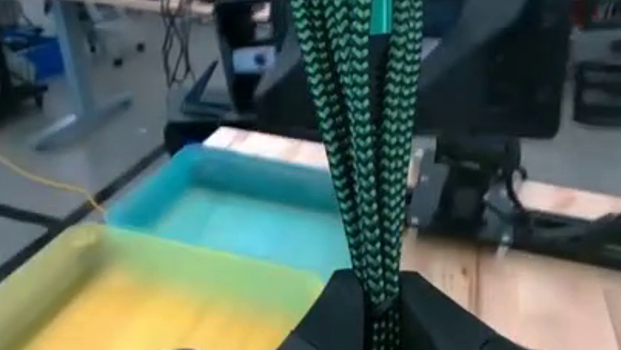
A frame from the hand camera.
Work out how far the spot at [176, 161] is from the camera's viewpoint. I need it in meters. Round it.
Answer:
About 0.63 m.
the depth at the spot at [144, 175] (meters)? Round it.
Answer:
About 2.46 m.
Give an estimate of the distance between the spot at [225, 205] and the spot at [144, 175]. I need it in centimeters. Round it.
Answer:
About 194 cm.
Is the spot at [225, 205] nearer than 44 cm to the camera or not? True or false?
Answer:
False.
